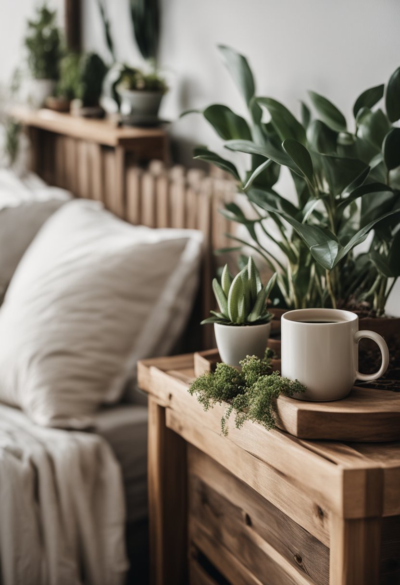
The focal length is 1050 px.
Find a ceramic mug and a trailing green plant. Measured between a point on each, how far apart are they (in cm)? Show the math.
Ceramic mug: at (325, 352), depth ≈ 131.8 cm
Trailing green plant: at (245, 391), depth ≈ 136.4 cm
Difference across the image ≈ 11.2 cm
Depth difference = 136.4 - 131.8 = 4.6 cm
Distance = √(difference across the image² + depth difference²) = √(11.2² + 4.6²) = 12.1 cm
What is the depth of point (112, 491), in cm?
175.1
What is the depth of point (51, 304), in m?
1.89
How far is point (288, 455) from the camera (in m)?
1.29
